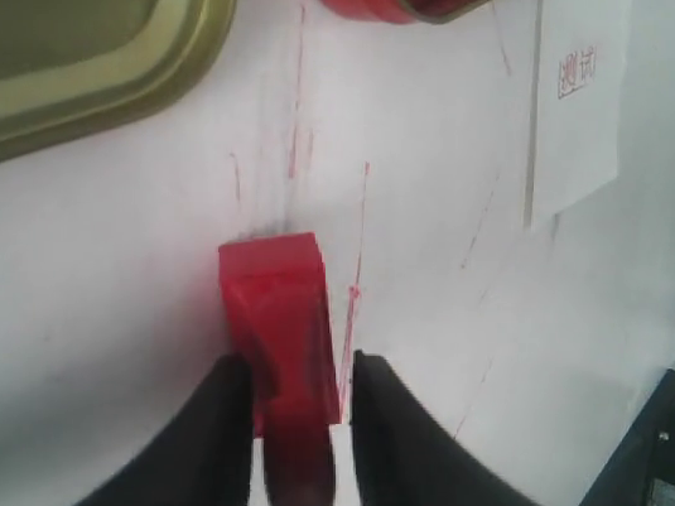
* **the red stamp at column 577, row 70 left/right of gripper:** Right
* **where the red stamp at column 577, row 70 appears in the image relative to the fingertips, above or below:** Above
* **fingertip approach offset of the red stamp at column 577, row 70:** 0.175 meters
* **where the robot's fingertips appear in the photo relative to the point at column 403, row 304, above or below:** Below
